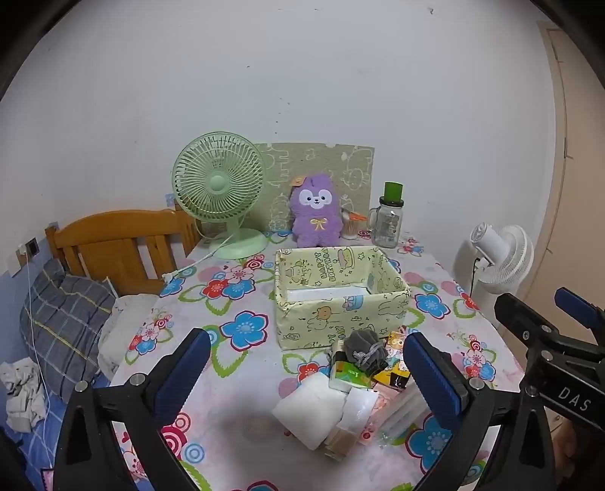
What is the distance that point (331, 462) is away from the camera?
0.190 meters

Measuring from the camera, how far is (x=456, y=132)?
595 mm

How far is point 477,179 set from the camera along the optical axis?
67.9 centimetres

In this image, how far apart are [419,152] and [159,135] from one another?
0.856 metres

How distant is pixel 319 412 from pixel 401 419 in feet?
0.336

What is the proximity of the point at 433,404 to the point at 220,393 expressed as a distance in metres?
0.285

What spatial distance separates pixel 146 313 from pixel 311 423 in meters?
0.515

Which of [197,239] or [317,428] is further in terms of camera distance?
[197,239]

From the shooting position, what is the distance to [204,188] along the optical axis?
44.7 cm

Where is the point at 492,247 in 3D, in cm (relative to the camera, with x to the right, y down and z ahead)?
(66.4, -6.0, 62.3)

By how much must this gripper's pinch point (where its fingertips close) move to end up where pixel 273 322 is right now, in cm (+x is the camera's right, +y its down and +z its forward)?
(-5.5, 6.8, 26.5)

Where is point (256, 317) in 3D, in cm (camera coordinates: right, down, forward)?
(-8.8, 9.6, 40.6)

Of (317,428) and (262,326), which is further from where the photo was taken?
(262,326)

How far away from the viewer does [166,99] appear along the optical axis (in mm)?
496

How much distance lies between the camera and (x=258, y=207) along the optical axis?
71.4 centimetres

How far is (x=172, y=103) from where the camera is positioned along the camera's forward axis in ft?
1.668

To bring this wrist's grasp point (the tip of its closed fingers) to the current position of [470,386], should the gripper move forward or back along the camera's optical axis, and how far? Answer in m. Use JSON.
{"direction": "back", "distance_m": 0.071}

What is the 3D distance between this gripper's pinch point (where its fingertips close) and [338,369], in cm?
17.4

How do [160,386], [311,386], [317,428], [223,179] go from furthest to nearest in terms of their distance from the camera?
1. [223,179]
2. [311,386]
3. [317,428]
4. [160,386]

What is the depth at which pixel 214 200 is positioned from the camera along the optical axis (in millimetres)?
469

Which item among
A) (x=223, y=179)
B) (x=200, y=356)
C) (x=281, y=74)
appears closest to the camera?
(x=200, y=356)

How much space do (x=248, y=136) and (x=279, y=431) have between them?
2.311ft

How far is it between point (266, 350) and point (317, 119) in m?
0.617

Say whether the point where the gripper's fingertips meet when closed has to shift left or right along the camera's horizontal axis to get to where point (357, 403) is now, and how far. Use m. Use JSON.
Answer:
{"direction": "right", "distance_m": 0.062}

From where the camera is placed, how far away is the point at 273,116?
0.575 metres

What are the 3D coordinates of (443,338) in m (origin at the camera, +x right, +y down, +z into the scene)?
(0.246, 0.133, 0.345)

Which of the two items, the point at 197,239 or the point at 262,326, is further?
the point at 197,239
